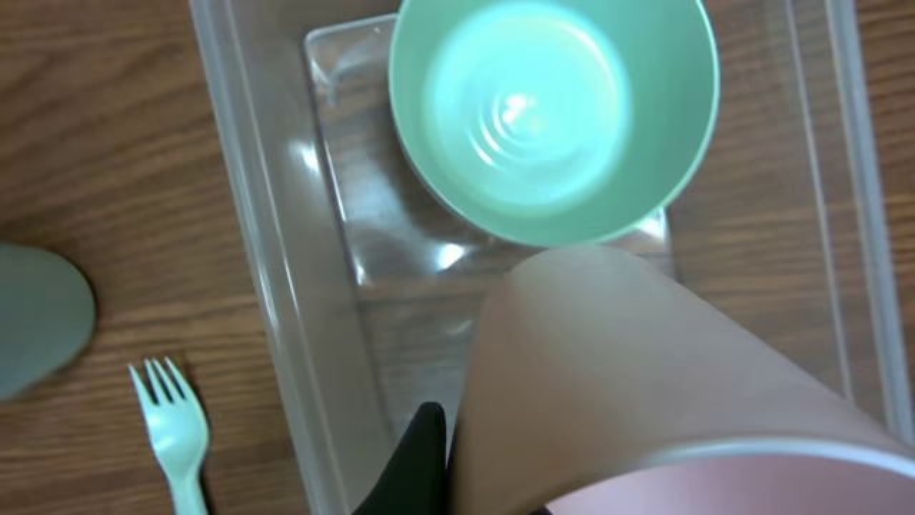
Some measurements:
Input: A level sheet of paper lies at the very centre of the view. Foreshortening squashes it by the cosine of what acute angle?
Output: around 6 degrees
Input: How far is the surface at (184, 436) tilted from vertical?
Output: around 85 degrees
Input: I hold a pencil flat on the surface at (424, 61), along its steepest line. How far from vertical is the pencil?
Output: around 28 degrees
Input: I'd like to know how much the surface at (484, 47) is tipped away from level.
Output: around 17 degrees
